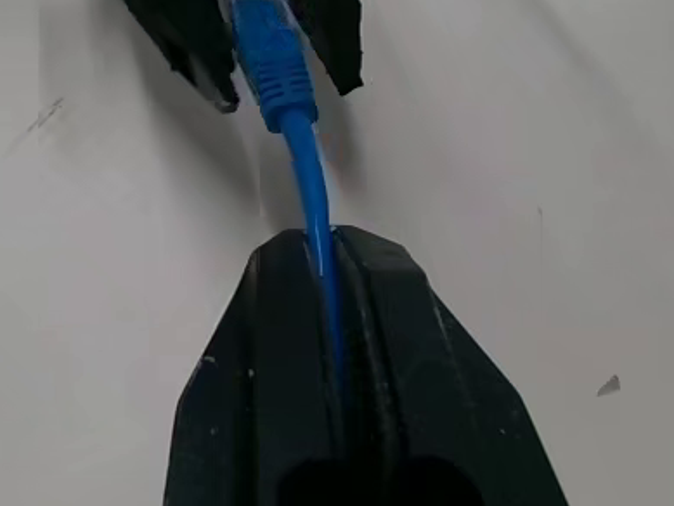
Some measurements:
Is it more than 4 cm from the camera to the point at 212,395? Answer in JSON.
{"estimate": true}
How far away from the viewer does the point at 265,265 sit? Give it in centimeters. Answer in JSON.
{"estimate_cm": 8.1}
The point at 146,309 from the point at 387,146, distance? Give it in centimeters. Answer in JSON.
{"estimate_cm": 7.7}
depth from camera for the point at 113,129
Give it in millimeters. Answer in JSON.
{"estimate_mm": 181}
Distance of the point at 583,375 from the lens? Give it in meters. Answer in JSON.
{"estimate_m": 0.159}
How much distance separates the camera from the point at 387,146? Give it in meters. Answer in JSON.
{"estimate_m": 0.186}
